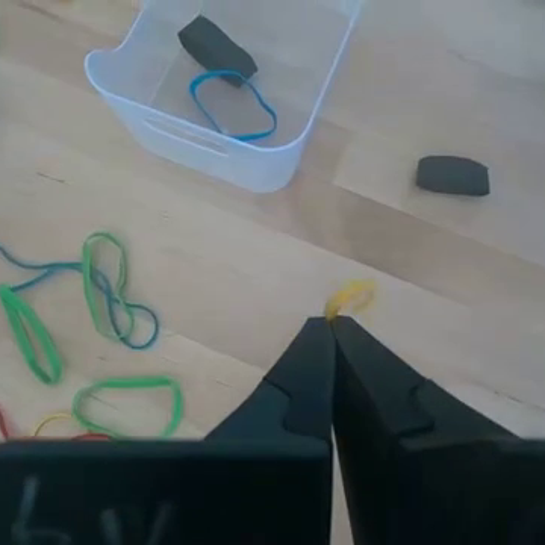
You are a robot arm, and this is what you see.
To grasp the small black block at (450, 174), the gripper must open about 25 mm.
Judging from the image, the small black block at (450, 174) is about 49 mm long.
